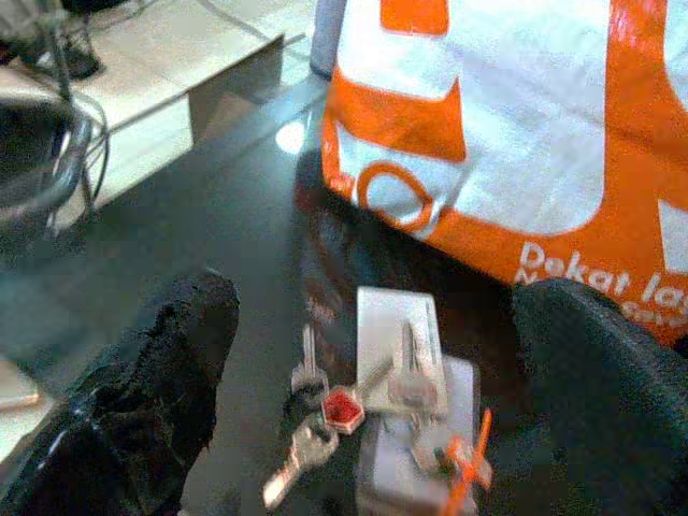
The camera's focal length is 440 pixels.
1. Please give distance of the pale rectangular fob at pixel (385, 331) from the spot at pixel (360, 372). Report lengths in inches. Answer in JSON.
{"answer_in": 1.3}
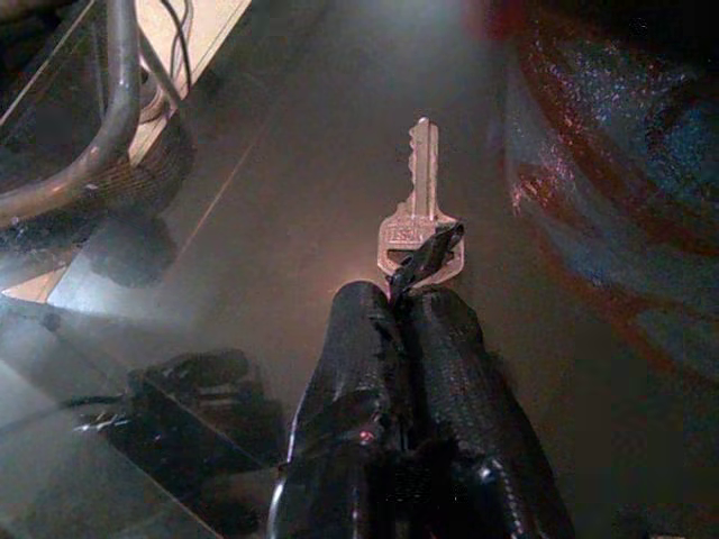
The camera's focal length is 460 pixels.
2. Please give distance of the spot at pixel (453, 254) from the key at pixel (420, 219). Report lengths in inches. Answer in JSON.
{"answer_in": 0.7}
